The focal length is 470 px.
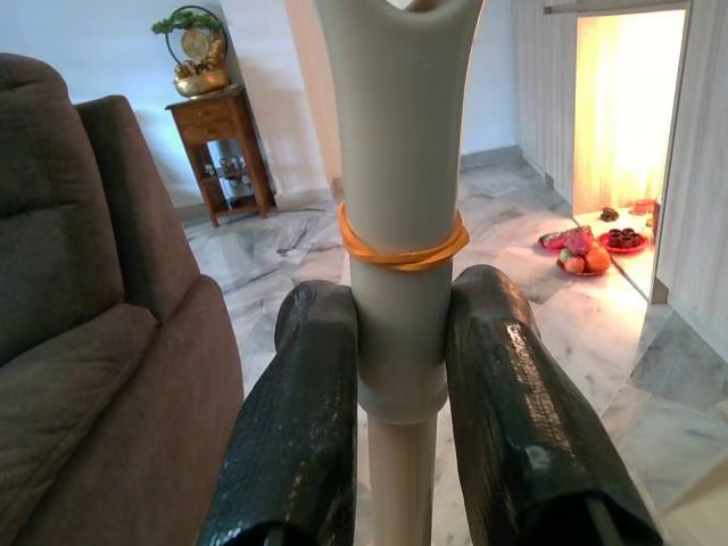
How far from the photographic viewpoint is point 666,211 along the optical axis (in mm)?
1168

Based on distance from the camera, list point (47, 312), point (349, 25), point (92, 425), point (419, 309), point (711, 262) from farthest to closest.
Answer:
point (711, 262), point (47, 312), point (92, 425), point (419, 309), point (349, 25)

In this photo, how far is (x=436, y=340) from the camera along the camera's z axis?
0.092 metres

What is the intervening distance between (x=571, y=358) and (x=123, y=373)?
993mm

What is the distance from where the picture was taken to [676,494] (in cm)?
81.5

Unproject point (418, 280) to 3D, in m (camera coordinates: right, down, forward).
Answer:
(0.009, 0.002, 0.082)

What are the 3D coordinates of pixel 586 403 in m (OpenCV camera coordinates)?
(0.030, 0.018, 0.064)

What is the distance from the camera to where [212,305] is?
92.1 centimetres

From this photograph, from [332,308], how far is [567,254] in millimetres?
1539

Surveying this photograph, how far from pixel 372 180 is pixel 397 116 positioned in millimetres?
11

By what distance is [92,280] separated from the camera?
2.474ft

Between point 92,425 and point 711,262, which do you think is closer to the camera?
point 92,425

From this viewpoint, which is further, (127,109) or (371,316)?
(127,109)

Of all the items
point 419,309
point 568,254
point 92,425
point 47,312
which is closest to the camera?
point 419,309

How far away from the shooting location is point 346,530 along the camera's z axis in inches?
2.62

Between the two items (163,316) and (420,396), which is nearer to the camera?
(420,396)

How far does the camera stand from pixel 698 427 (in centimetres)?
92.0

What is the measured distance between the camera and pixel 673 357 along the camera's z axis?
1089 millimetres

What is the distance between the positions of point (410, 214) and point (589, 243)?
152.9 centimetres

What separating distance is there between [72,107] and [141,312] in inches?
14.03

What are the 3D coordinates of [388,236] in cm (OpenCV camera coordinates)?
(0.3, -0.6, 7.8)

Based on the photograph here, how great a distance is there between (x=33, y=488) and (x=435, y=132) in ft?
1.995

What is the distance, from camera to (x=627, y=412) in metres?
0.984
